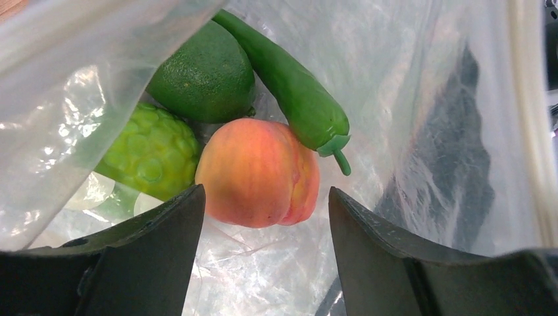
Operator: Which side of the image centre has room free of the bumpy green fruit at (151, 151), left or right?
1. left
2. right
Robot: 2
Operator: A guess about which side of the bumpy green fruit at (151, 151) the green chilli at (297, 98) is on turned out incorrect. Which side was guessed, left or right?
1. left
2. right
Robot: 1
